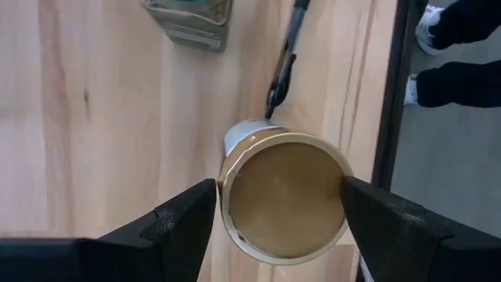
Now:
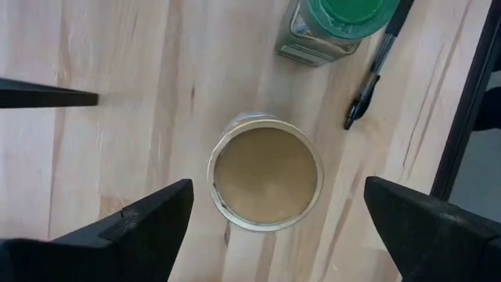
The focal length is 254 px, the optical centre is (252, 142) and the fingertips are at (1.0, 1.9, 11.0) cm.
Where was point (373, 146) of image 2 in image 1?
[303, 131]
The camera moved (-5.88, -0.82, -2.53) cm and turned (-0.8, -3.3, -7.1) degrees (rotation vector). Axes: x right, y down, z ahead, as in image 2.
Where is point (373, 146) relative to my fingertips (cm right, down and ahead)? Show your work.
In image 1: (303, 131)
Lens distortion: small
With the camera's turn undone = (303, 131) rotated by (0.8, 3.3, 7.1) degrees = (320, 135)
Disparity in x = 320 − 373 = -53 px
Pixels from centre = 320 − 252 = 68 px
Depth = (focal length × move right − pixels from centre × move ahead) / disparity = (254 × (-5.88) − 68 × (-2.53)) / (-53) = (-1493.52 − (-172.04)) / (-53) = -1321.48 / (-53) = 24.9 cm
Right of the camera = (x − centre x) × depth / focal length = (373 − 252) × 24.9 / 254 = 11.9 cm
Down from the camera = (y − centre y) × depth / focal length = (146 − 142) × 24.9 / 254 = 0.4 cm
From the fingertips = (right, down, depth) − fingertips = (11.9, 0.4, 24.9) − (1.0, 1.9, 11.0) = (10.9, -1.5, 13.9) cm
Between the fingers? no
